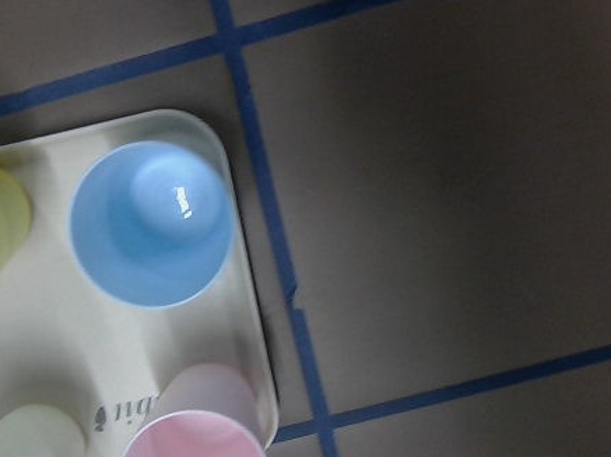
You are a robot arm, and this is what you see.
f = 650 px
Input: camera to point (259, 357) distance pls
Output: ~393 millimetres
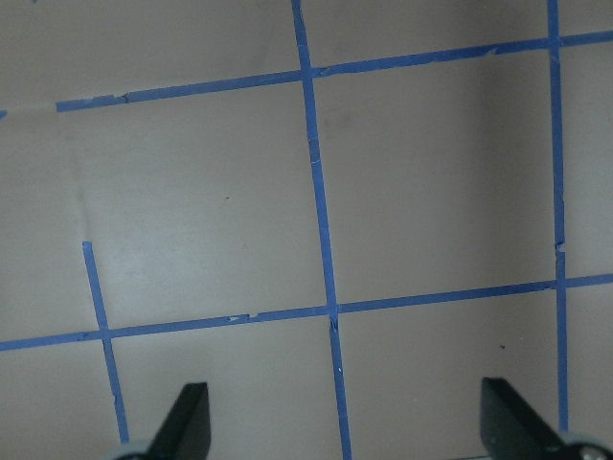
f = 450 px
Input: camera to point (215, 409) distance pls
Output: ~495 millimetres
